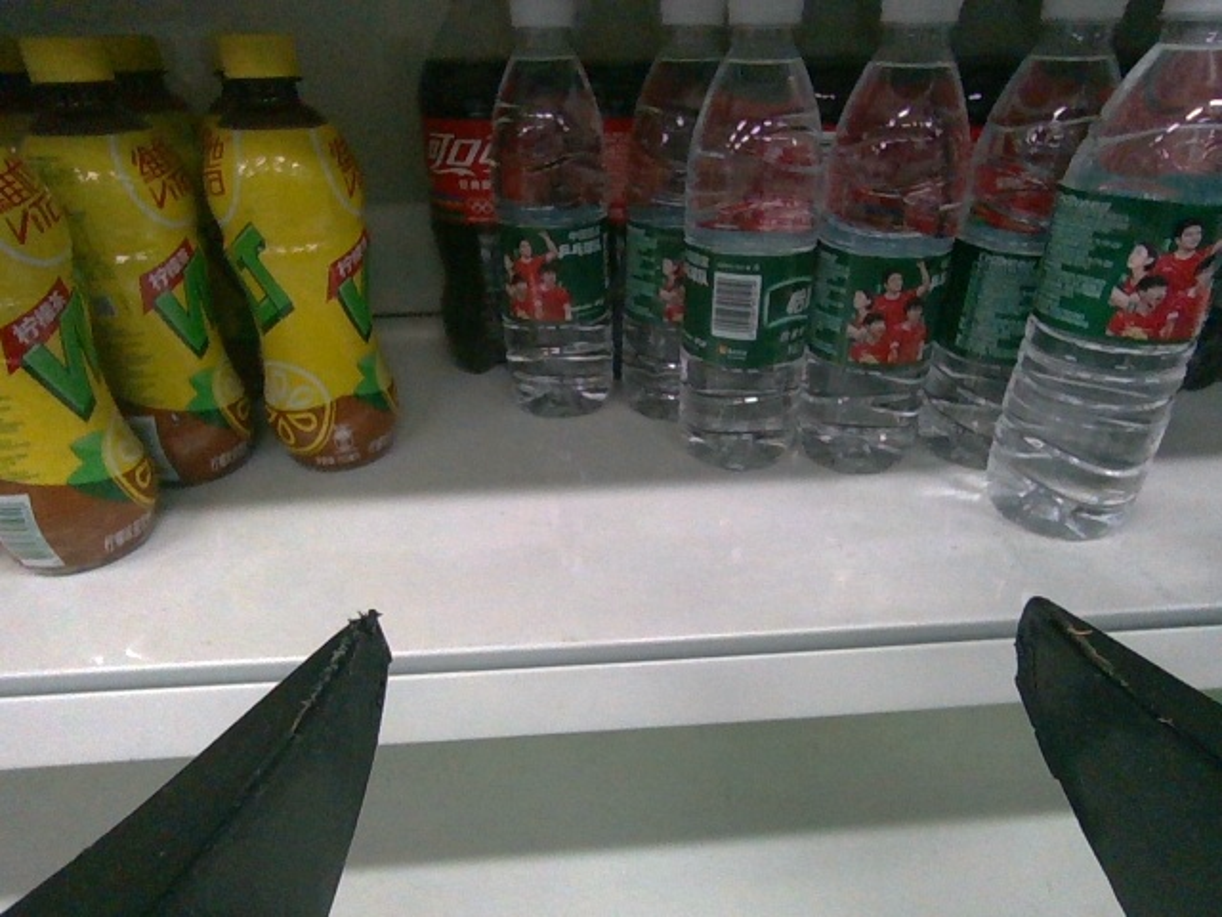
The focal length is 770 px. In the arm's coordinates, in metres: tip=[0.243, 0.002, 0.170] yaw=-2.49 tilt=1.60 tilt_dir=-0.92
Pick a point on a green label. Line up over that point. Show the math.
Green label: pixel (1131, 266)
Going straight down, the gripper lands: below the picture
Offset right in the picture: about 0.180 m
Offset up in the picture: about 0.207 m
Picture right, in the arm's axes = (cos(yaw), sin(yaw)) = (cos(-2.49), sin(-2.49)) = (-0.795, -0.606)
Picture up, in the arm's axes = (-sin(yaw), cos(yaw)) = (0.606, -0.795)
Move = offset right * picture right + offset up * picture up = 0.180 * (-0.795, -0.606) + 0.207 * (0.606, -0.795) = (-0.018, -0.274) m
New position = tip + move = (0.243, 0.002) + (-0.018, -0.274) = (0.225, -0.272) m
Distance to move = sqrt((-0.018)^2 + (-0.274)^2) = 0.275 m
Already lined up (within 0.02 m)? 0.275 >= 0.02, so no
